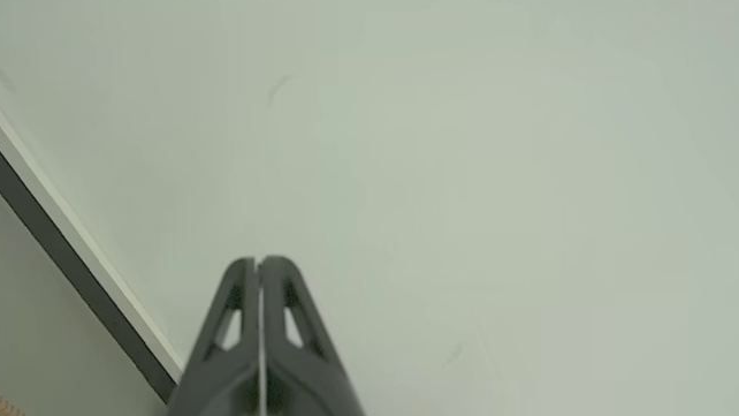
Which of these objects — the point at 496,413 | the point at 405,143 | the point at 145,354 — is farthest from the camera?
the point at 496,413

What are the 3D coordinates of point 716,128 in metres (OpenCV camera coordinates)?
(0.327, -0.075, 0.612)

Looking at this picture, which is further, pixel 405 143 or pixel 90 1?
pixel 405 143

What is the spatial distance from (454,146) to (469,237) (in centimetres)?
11.8

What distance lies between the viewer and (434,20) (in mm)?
543

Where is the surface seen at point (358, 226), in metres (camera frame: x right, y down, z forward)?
(-0.014, 0.022, 0.662)

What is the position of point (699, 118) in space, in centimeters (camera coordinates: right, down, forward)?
(30.8, -8.4, 60.5)

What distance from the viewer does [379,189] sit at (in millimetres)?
636

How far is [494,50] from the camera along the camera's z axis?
22.10 inches

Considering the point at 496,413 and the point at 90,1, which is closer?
the point at 90,1

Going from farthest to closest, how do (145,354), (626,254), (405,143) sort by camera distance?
1. (145,354)
2. (626,254)
3. (405,143)

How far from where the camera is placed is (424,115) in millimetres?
593

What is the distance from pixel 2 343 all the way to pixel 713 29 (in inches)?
30.19

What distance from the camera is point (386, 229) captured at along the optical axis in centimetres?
66.5

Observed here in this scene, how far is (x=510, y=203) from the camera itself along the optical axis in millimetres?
651

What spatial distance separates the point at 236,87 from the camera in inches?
22.30

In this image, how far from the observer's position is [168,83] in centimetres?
55.9

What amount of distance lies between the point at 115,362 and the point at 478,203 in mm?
527

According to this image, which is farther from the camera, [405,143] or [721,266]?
[721,266]

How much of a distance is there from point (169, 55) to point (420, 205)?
0.313 meters

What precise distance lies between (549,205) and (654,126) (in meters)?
0.121

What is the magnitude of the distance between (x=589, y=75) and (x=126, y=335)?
0.642 meters

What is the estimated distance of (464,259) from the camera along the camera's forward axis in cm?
69.1
